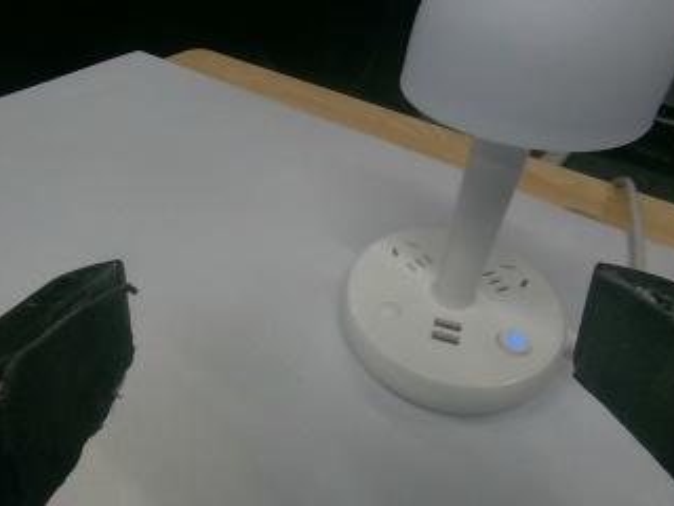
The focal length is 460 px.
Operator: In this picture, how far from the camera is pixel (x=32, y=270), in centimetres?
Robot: 28.6 centimetres
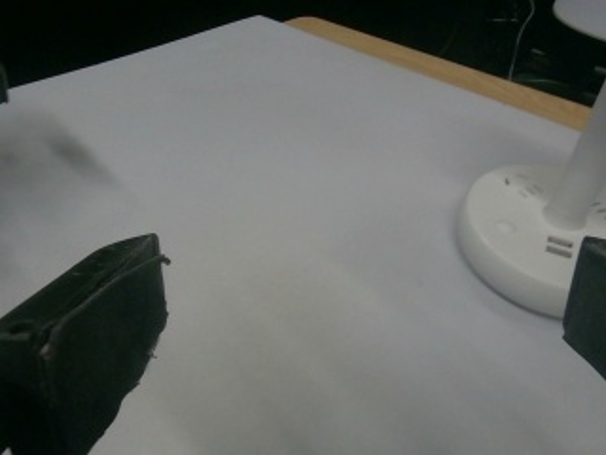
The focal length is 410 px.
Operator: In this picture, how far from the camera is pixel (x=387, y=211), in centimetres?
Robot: 29.6 centimetres
